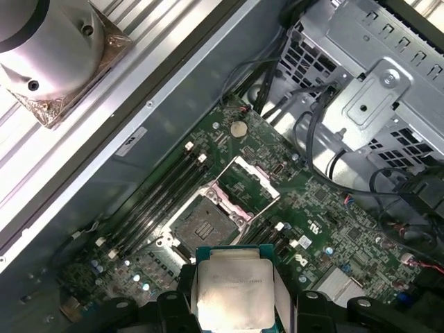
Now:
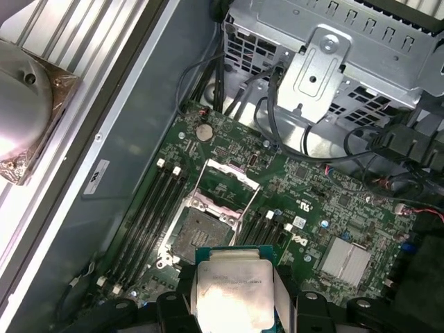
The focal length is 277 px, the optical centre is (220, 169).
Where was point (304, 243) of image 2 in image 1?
[303, 264]
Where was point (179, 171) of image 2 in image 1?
[204, 159]
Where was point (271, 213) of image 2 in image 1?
[281, 225]
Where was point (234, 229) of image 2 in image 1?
[240, 230]
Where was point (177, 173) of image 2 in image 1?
[201, 161]
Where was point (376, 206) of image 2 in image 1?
[384, 248]
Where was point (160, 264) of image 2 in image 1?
[160, 243]
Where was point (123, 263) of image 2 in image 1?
[125, 231]
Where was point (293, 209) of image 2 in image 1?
[302, 228]
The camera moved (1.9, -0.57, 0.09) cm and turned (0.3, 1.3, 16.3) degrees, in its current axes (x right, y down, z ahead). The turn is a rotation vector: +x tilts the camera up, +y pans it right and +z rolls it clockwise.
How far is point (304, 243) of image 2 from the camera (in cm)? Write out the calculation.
Match in image 1: (303, 264)
Lens distortion: small
Corrected for the turn = (303, 264) rotated by (-0.3, -1.3, -16.3) degrees = (320, 239)
Disparity in x = 320 - 304 = 16 px
Pixels from centre = 320 - 220 = 100 px
Depth = (focal length × move right - pixels from centre × move ahead) / disparity = (277 × 1.9 - 100 × 0.09) / 16 = (526.3 - 9) / 16 = 517.3 / 16 = 32.3 cm
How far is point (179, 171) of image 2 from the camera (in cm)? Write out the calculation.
Match in image 1: (204, 159)
Lens distortion: small
Corrected for the turn = (204, 159) rotated by (-0.3, -1.3, -16.3) degrees = (196, 166)
Disparity in x = 196 - 179 = 17 px
Pixels from centre = 196 - 220 = -24 px
Depth = (focal length × move right - pixels from centre × move ahead) / disparity = (277 × 1.9 - (-24) × 0.09) / 17 = (526.3 - (-2.16)) / 17 = 528.46 / 17 = 31.1 cm
